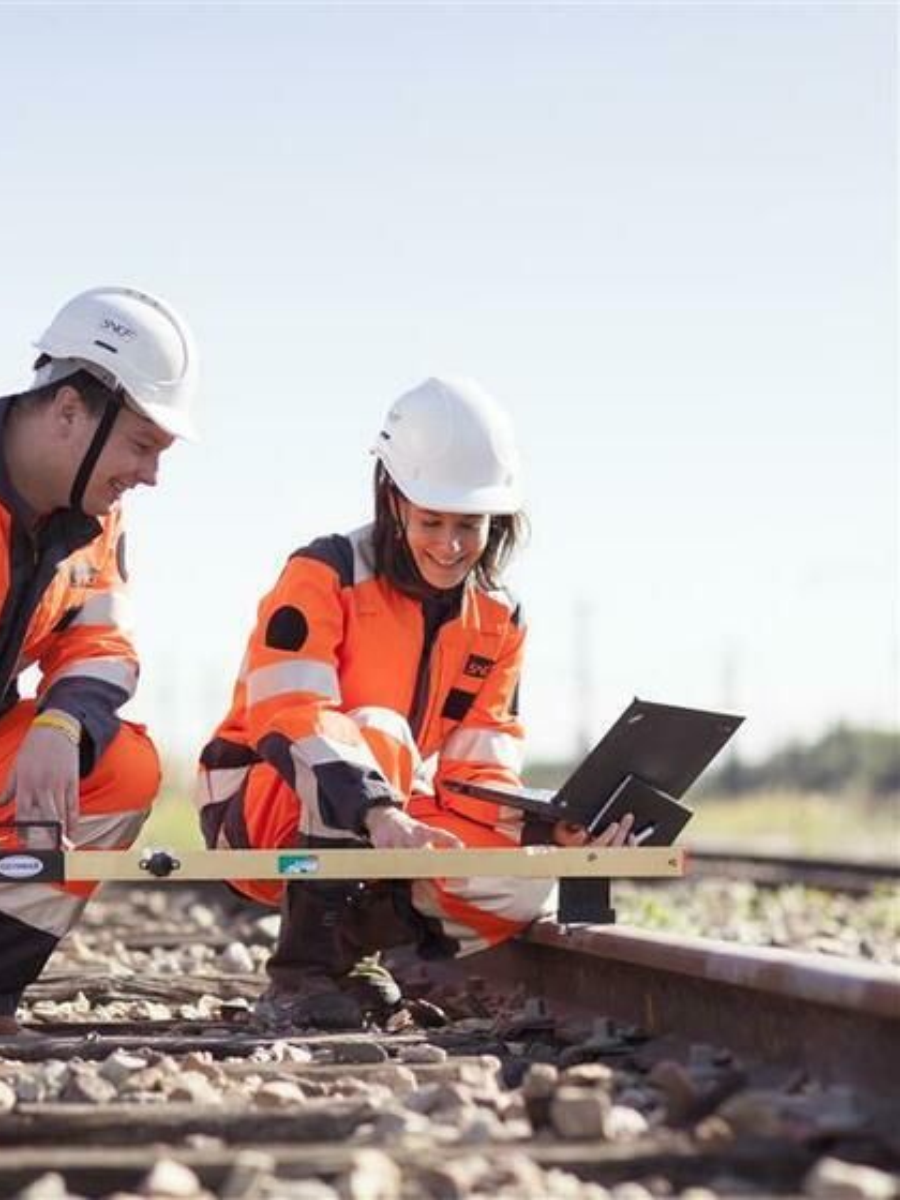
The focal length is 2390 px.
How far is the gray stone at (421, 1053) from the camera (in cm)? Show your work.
Edge pixels: (394, 1054), (448, 1054)
True size ~ 9.8 cm
Apparent size = 448 - 394 = 54 px
Distance from the camera = focal length * true size / apparent size = 2390 * 9.8 / 54 = 433.7 cm
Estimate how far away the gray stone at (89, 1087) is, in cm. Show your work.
Edge pixels: (61, 1086), (117, 1089)
True size ~ 8.6 cm
Apparent size = sqrt((117 - 61)**2 + (1089 - 1086)**2) = 56 px
Distance from the camera = focal length * true size / apparent size = 2390 * 8.6 / 56 = 367.0 cm
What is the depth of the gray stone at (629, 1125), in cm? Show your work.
Edge pixels: (603, 1125), (648, 1125)
True size ~ 6.5 cm
Apparent size = 648 - 603 = 45 px
Distance from the camera = focal length * true size / apparent size = 2390 * 6.5 / 45 = 345.2 cm
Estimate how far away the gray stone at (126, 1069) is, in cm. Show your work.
Edge pixels: (111, 1084), (139, 1056)
True size ~ 6.6 cm
Apparent size = sqrt((139 - 111)**2 + (1084 - 1056)**2) = 40 px
Distance from the camera = focal length * true size / apparent size = 2390 * 6.6 / 40 = 394.4 cm
